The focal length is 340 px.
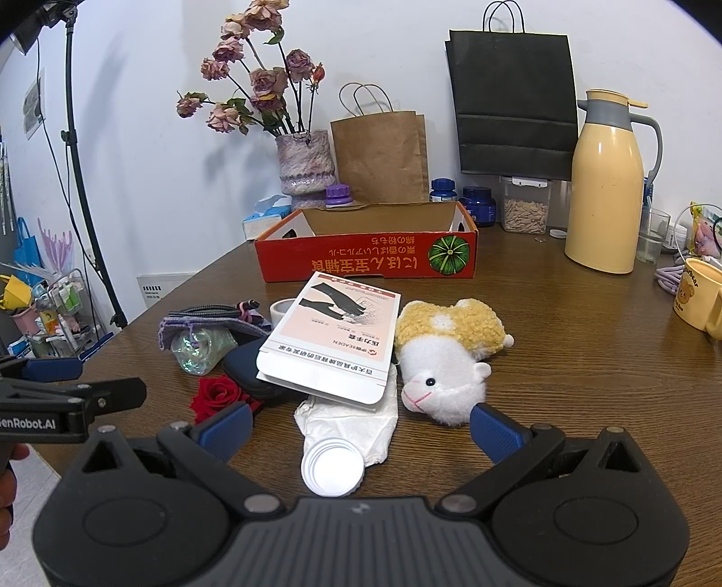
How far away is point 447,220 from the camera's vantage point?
63.1 cm

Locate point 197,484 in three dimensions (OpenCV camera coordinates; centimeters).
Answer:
(-3.7, 3.5, 6.2)

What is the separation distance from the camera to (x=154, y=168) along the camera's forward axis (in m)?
0.906

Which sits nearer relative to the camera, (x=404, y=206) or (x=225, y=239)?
(x=404, y=206)

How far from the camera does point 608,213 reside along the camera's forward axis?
40.7cm

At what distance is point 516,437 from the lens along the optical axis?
0.300 ft

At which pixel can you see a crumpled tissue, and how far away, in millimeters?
(357, 416), 243 millimeters

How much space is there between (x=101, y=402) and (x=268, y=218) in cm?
67.0

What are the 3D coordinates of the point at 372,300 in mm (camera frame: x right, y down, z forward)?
(10, -25, 331)

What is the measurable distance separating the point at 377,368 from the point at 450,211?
0.482 m

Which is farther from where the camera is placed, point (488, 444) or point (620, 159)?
point (620, 159)

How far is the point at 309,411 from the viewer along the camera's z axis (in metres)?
0.261

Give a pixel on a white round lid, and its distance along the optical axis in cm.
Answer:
(333,468), 20.1 cm

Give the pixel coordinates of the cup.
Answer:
[280,311]

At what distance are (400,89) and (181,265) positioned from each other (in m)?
0.942

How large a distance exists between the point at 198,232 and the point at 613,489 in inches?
46.19

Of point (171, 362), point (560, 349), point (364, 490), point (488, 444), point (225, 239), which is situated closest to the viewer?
point (488, 444)

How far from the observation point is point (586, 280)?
0.435m

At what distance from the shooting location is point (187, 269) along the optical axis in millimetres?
1098

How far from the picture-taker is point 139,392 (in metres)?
0.166
